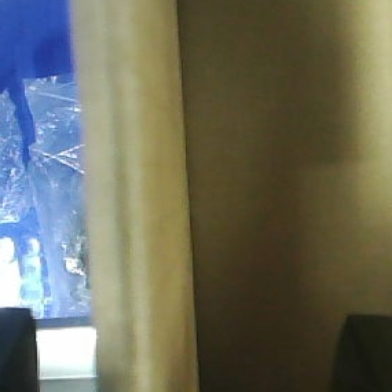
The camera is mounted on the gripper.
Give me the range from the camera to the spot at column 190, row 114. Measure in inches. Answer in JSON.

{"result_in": 11.2}

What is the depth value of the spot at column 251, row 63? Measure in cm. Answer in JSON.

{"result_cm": 28.2}

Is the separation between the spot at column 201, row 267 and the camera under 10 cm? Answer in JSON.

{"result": false}

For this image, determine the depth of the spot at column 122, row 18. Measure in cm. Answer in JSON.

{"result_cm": 7.4}

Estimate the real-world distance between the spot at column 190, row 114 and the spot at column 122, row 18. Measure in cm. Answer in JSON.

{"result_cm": 21.0}

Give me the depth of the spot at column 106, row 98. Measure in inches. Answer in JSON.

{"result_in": 2.9}

